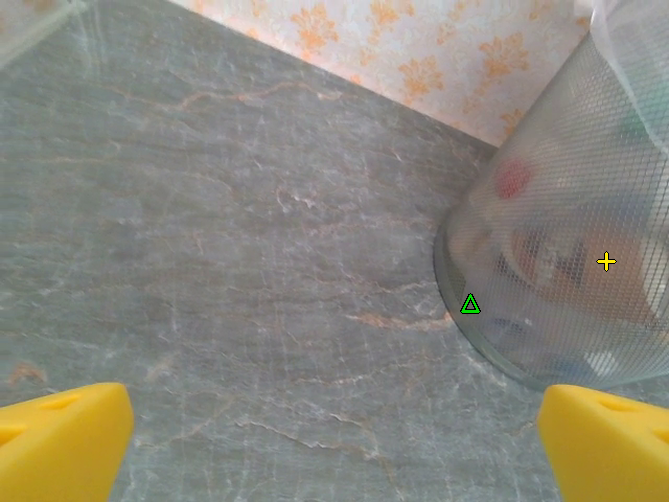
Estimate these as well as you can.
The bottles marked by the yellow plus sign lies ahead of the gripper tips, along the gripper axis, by 15.4 centimetres.
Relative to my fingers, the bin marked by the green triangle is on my right.
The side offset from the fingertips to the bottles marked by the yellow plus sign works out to 16.5 centimetres to the right.
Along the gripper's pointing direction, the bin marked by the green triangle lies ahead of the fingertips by 23.3 centimetres.
